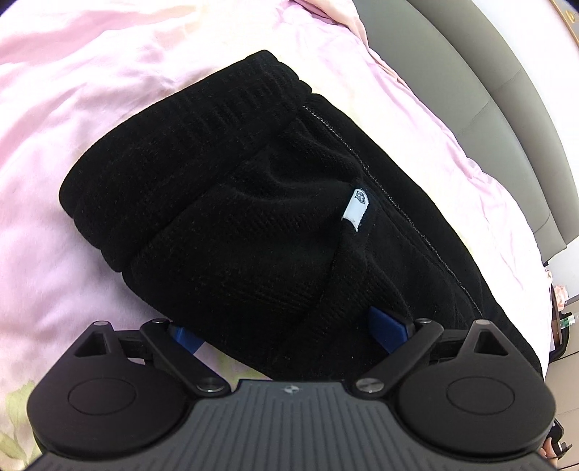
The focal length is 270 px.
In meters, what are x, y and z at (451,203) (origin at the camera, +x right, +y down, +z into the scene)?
(0.302, -0.076, 0.448)

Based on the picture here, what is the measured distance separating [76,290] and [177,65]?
0.216m

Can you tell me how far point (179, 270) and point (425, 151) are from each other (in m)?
0.518

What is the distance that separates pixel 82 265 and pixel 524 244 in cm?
107.8

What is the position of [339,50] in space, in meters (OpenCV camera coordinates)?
(0.095, -0.386, 0.438)

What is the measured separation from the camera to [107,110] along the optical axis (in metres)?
0.140

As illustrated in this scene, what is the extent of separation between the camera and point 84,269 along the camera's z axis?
10.0cm

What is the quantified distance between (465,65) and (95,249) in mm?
1135

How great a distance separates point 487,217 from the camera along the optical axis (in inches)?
24.76

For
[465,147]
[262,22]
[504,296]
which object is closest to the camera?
[262,22]

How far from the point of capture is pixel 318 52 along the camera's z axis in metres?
0.381

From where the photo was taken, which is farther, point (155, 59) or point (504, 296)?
point (504, 296)

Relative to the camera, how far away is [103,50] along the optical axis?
145 mm

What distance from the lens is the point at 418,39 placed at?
0.670m

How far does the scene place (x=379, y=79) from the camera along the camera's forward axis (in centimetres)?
49.9

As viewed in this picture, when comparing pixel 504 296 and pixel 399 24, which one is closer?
pixel 504 296

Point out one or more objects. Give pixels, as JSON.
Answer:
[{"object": "pink bedsheet", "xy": [54, 109]}, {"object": "grey padded headboard", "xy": [507, 91]}, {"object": "small white label", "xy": [356, 209]}]

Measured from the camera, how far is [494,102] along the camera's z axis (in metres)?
0.713
